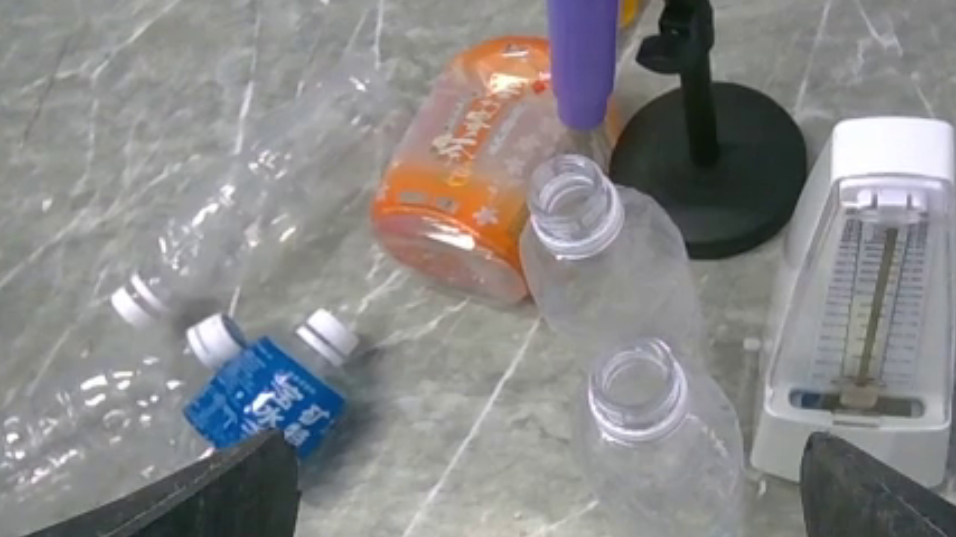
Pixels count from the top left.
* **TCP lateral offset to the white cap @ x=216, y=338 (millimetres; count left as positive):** 204
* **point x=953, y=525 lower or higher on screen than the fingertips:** lower
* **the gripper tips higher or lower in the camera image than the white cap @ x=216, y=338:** lower
